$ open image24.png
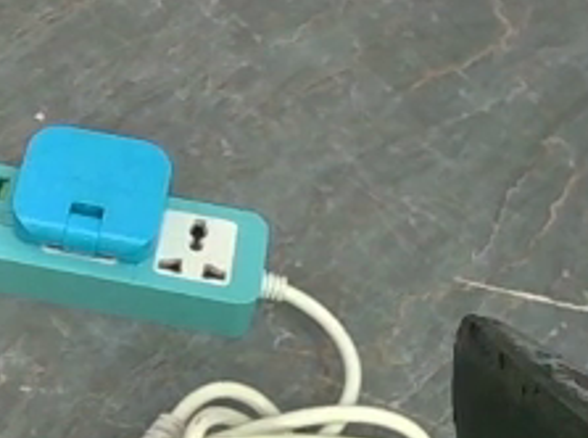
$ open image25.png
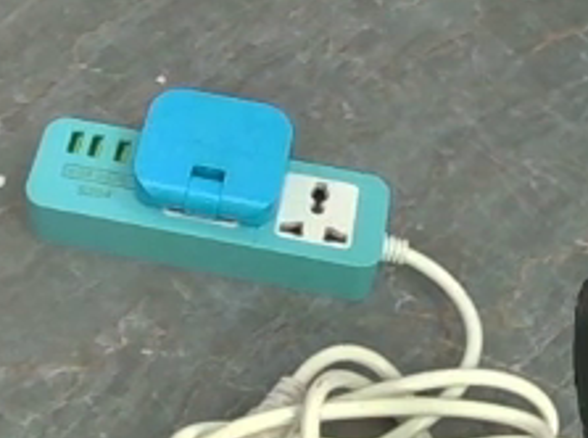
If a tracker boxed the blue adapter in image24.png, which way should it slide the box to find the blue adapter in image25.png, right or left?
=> right
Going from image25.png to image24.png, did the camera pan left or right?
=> right
